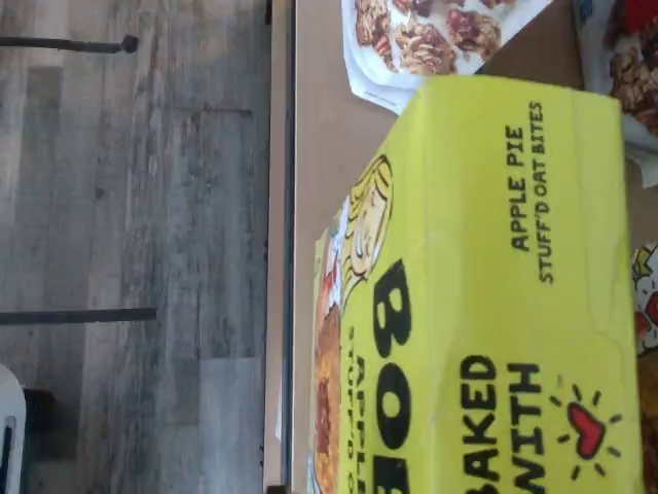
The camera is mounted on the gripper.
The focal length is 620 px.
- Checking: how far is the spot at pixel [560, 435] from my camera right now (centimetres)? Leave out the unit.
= 12.1
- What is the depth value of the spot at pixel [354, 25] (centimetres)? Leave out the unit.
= 28.4
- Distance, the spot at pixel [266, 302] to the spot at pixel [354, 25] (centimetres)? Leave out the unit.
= 75.0
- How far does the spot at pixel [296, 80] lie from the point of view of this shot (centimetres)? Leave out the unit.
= 30.5
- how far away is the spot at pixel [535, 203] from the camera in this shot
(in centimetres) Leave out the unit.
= 13.3
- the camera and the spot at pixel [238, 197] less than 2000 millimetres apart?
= Yes.
